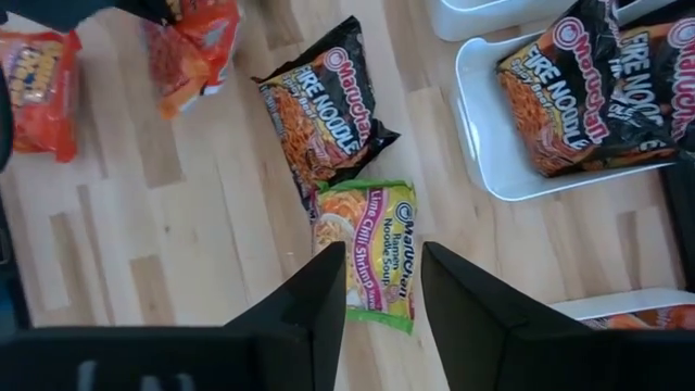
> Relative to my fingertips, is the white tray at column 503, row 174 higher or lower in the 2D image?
higher
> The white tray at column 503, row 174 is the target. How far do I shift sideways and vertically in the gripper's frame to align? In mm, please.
right by 145 mm, down by 50 mm
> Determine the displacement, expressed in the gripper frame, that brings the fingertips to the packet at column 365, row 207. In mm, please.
right by 2 mm, down by 78 mm, forward by 228 mm
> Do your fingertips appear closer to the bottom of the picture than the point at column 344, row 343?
no
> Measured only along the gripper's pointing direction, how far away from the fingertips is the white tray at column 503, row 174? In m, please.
0.252 m
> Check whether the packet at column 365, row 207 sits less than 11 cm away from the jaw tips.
no
